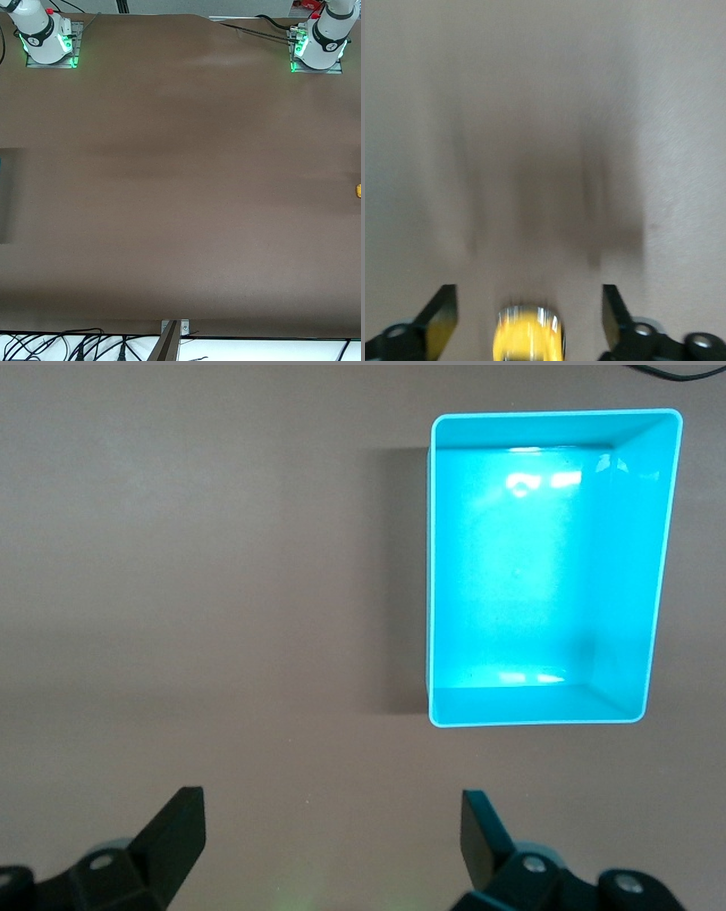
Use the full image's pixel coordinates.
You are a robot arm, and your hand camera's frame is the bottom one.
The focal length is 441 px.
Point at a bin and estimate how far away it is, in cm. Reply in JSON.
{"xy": [631, 570], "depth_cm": 49.4}
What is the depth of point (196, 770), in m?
0.611
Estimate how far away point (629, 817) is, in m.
0.629
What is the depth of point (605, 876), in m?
0.099
